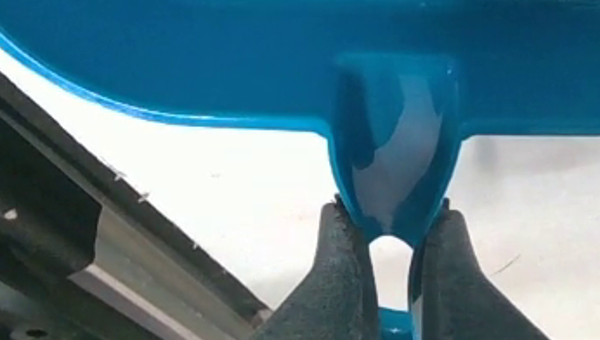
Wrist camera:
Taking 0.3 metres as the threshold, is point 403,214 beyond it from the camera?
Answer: No.
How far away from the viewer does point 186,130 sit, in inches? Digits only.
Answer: 6.6
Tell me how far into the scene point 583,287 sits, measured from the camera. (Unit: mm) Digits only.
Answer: 237
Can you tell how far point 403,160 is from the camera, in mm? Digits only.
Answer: 122
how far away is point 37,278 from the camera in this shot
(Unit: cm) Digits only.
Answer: 22.4
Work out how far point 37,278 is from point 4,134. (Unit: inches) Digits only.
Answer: 2.1
